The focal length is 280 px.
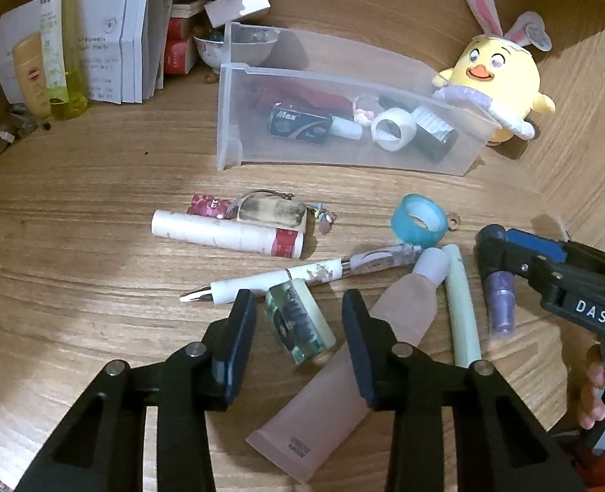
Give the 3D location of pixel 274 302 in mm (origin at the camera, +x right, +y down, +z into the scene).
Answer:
(-12, 24, 117)

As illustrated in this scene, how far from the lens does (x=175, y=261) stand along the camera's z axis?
5.47 inches

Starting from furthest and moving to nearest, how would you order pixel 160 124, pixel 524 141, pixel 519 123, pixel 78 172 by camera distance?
pixel 524 141, pixel 519 123, pixel 160 124, pixel 78 172

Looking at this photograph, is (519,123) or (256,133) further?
(519,123)

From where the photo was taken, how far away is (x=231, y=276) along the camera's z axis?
0.465 feet

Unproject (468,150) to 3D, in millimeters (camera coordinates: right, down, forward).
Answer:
(167, -92, 229)

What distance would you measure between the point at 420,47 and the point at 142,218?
46.6cm

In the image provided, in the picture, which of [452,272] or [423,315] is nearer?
[423,315]

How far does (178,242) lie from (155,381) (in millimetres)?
94

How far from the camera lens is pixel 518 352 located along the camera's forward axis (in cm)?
14.4

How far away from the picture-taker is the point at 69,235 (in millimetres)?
128

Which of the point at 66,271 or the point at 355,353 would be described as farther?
the point at 66,271

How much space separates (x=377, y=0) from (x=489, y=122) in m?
0.263

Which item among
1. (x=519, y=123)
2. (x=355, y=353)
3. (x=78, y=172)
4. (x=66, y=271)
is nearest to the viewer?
(x=355, y=353)

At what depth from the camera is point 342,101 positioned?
0.538 ft

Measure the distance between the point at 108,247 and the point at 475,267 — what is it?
9.91 inches

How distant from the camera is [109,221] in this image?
142 mm

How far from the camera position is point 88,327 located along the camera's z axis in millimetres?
104

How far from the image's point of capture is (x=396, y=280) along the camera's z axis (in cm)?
16.2

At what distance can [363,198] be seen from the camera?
202 millimetres

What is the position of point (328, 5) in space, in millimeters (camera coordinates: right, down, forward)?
(38, -338, 282)

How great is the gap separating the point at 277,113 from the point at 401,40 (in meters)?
0.339

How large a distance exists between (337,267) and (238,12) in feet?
0.987
